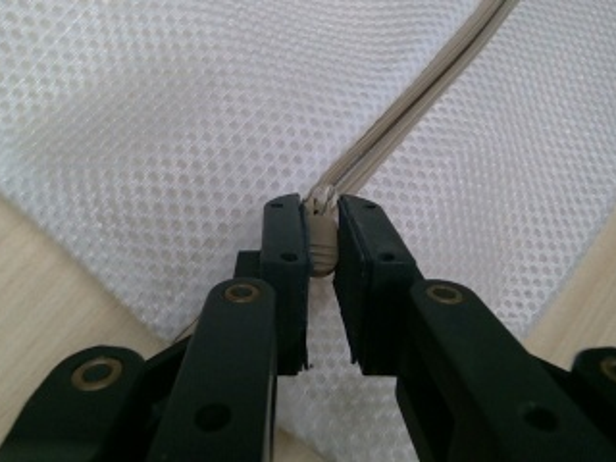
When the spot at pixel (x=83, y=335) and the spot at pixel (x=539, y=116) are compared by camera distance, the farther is the spot at pixel (x=539, y=116).
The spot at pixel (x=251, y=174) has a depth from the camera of 13.2 cm.
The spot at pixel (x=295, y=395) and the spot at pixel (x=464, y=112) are 11.8 cm apart.
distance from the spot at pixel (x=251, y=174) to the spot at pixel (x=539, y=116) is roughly 11.8 cm
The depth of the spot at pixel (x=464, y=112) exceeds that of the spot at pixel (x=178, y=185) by 3.3 cm.
